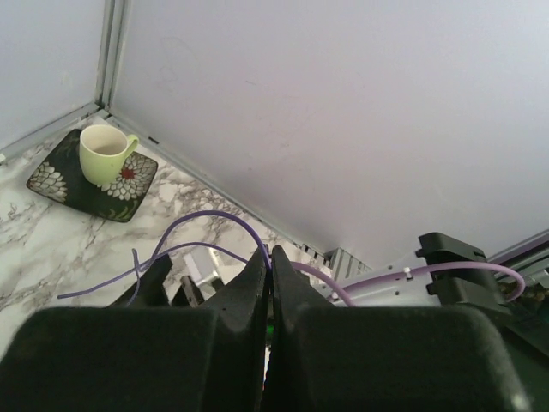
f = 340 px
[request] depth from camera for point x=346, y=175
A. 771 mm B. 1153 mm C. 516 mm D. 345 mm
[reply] A. 771 mm
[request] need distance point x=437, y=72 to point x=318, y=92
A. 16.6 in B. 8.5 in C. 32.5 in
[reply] B. 8.5 in
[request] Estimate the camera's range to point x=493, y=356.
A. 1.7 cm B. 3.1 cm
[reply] B. 3.1 cm
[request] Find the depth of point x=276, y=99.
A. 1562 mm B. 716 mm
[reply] B. 716 mm
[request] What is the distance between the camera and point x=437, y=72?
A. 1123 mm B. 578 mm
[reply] B. 578 mm
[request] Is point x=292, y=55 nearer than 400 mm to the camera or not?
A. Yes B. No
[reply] B. No
